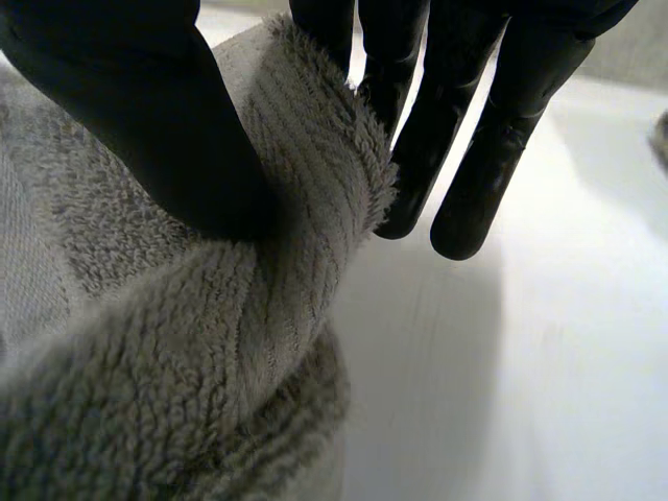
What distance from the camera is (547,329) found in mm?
153

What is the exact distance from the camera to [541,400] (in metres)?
0.128

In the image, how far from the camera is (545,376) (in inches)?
5.35

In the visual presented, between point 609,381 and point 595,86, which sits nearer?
point 609,381

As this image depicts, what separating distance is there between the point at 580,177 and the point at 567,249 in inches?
3.76

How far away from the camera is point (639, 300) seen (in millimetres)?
173

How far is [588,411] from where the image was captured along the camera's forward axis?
12.7cm

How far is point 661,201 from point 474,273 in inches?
6.50

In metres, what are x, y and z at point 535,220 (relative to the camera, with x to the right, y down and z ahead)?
(0.108, -0.014, 0.215)

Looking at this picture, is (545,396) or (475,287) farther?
(475,287)

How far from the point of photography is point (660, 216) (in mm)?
234

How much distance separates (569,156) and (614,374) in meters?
0.202

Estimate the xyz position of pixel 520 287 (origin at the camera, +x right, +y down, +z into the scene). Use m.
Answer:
(0.079, 0.017, 0.171)

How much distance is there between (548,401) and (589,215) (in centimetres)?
14.0

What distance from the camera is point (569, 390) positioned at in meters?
0.132

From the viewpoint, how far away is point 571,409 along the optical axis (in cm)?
12.7

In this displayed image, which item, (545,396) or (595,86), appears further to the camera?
(595,86)
